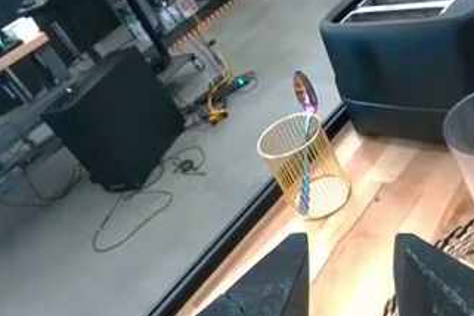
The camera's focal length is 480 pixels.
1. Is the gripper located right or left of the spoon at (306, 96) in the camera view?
right
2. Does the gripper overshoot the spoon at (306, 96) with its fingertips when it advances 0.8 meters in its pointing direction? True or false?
true
